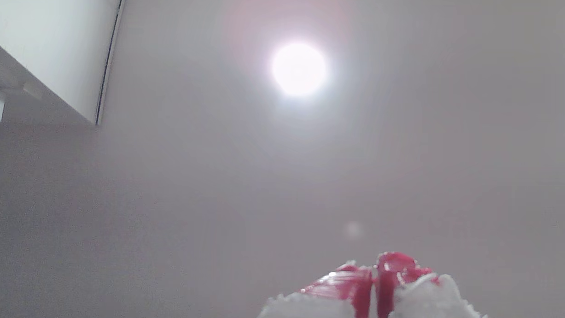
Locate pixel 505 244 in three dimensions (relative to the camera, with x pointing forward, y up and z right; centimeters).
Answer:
(129.0, -21.2, 54.0)

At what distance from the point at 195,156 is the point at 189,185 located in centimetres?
7.2

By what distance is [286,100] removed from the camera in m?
1.387

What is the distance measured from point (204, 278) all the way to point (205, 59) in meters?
0.544

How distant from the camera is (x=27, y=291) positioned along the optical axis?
4.394ft

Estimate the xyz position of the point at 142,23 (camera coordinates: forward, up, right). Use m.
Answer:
(1.451, 0.362, -0.382)

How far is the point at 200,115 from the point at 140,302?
48.6cm

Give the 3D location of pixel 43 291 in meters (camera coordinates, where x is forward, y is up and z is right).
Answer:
(1.337, -0.348, -0.643)

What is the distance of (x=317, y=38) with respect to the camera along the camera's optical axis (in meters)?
1.413

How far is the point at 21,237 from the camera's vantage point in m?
1.368

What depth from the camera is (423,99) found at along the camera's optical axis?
1370 mm

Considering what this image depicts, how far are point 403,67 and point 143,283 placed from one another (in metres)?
0.837

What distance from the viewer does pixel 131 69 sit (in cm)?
142.6

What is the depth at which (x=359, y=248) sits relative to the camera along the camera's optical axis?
1311 mm

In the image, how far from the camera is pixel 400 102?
1.371 metres

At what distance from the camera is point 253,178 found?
1.356 meters

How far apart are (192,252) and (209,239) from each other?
5.4 centimetres

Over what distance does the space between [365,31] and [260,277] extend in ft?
2.180
